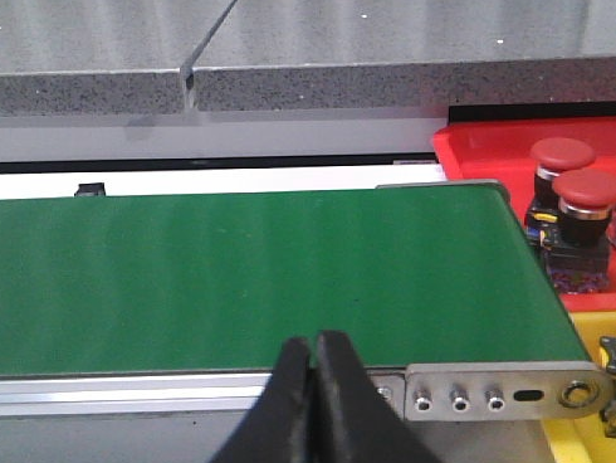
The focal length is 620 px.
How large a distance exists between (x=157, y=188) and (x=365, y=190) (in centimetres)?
23.5

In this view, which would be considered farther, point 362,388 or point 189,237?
point 189,237

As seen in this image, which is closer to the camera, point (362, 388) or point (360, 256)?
point (362, 388)

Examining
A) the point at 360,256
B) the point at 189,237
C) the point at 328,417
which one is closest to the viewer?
the point at 328,417

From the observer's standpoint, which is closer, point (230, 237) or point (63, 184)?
point (230, 237)

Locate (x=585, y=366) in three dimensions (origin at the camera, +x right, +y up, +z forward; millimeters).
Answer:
(108, -53, 245)

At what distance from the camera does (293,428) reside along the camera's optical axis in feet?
0.268

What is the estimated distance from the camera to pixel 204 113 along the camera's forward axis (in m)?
0.543

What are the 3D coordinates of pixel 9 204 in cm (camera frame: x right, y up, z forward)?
(-18.0, 1.6, 37.6)

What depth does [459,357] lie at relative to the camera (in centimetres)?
25.3

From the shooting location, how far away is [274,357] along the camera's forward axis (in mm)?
259

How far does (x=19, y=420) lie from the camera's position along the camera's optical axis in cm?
26.5

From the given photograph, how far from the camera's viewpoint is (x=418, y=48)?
530 mm

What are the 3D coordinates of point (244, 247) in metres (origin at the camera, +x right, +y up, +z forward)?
(-0.034, -0.008, 0.329)

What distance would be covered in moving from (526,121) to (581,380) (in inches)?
13.28

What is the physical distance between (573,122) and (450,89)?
11.5 cm

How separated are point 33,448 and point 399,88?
14.61 inches

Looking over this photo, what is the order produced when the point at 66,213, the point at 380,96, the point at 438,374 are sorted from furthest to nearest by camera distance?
1. the point at 380,96
2. the point at 66,213
3. the point at 438,374

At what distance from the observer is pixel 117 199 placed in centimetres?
37.6

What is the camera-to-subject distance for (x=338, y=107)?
521 millimetres

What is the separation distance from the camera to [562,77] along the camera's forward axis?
1.634 feet

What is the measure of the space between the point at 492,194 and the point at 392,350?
0.476ft

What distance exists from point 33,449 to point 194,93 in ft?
1.097
